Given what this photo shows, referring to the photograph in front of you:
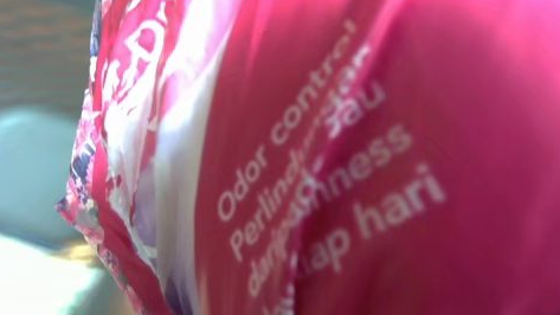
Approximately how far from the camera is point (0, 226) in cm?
44.1

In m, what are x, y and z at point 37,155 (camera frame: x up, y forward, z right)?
(0.002, 0.476, -0.302)

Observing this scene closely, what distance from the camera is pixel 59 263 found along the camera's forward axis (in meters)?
0.419

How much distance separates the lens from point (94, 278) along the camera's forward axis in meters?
0.423

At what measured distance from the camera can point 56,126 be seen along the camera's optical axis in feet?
1.612

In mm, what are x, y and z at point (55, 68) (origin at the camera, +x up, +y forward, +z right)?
(96, 411, -242)

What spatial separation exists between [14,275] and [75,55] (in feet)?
0.795

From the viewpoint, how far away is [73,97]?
470 millimetres

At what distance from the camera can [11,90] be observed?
0.448 m

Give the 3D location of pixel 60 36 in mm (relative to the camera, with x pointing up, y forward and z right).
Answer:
(112, 351, -202)

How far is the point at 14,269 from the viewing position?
1.349ft

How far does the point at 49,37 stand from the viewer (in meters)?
0.357

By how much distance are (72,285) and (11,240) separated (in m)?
0.097

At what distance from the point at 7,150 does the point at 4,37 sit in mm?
164

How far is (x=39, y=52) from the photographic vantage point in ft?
1.269
